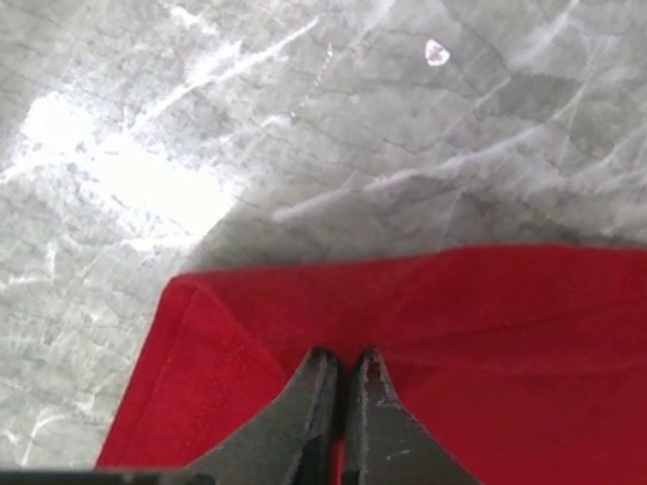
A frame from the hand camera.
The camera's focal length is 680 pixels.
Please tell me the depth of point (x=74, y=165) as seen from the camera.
8.0 in.
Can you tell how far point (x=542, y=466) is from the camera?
9.1 in.
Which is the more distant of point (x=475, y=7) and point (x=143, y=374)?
Point (x=143, y=374).
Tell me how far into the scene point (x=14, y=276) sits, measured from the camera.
8.5 in.
